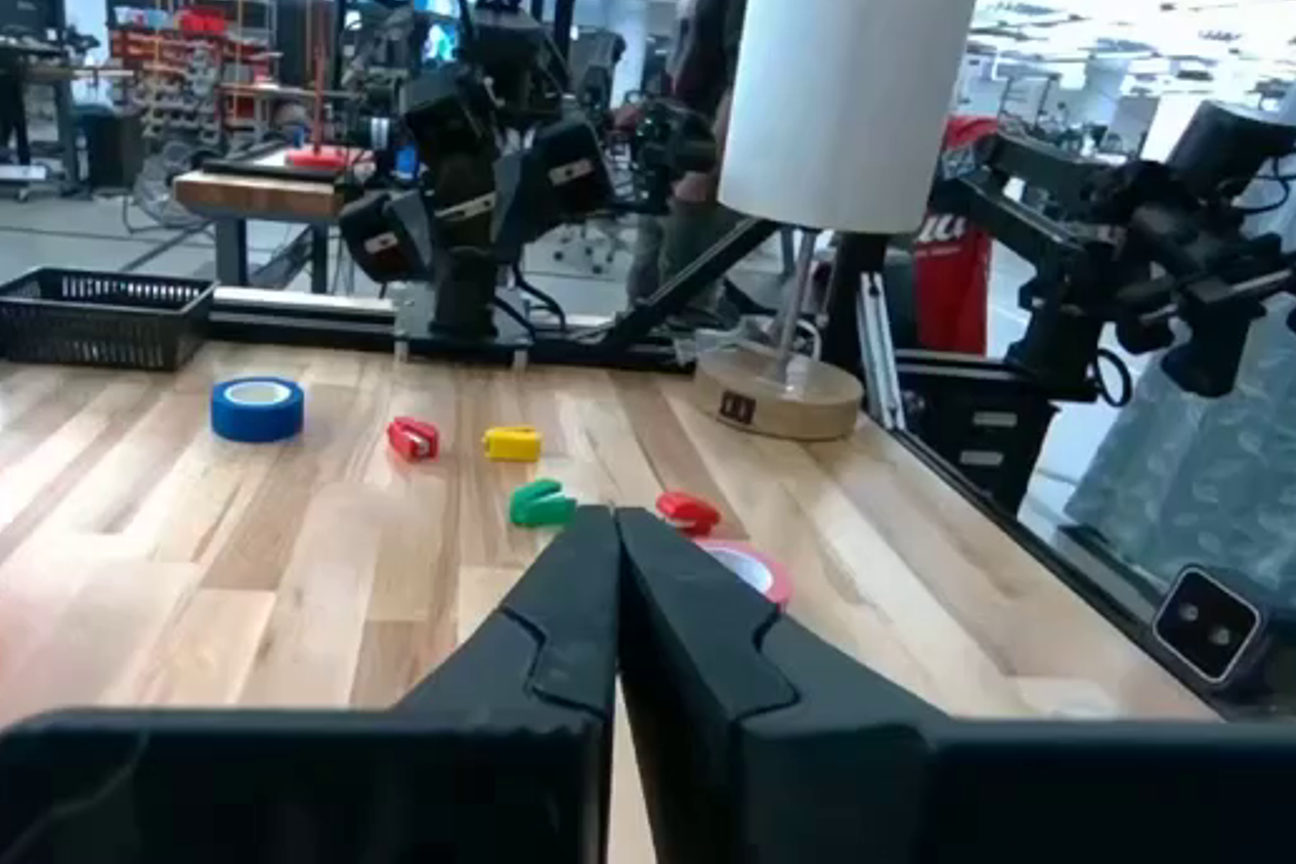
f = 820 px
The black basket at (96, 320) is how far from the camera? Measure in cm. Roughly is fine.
Roughly 61 cm
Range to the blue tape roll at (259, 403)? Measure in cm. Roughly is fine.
Roughly 55 cm
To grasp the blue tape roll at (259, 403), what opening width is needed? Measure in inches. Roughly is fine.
Roughly 2 in
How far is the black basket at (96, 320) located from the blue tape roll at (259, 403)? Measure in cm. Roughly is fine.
Roughly 17 cm
